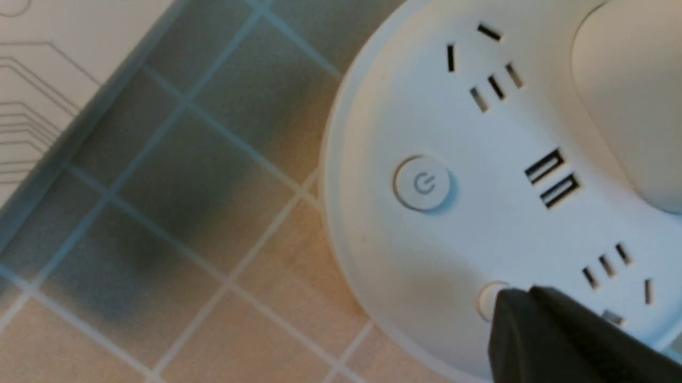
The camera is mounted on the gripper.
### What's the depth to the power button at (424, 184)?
13.2 cm.

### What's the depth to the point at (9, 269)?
15.2 cm.

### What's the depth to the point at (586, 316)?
9.7 cm.

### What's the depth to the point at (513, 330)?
9.3 cm.

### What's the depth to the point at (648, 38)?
11.2 cm.

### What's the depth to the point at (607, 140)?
13.6 cm.

